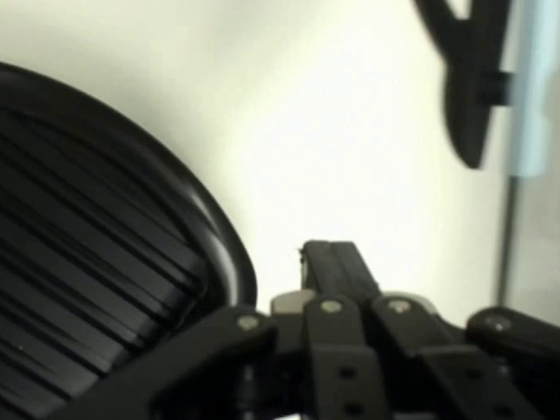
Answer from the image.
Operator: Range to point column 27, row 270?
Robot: 237 mm.
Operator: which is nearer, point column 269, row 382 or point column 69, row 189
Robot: Point column 269, row 382.
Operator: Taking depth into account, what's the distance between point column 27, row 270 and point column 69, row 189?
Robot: 39 mm.
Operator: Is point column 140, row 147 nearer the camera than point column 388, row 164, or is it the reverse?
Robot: Point column 140, row 147.
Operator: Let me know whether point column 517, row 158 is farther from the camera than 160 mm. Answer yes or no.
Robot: Yes.
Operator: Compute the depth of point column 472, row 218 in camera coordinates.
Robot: 275 mm.
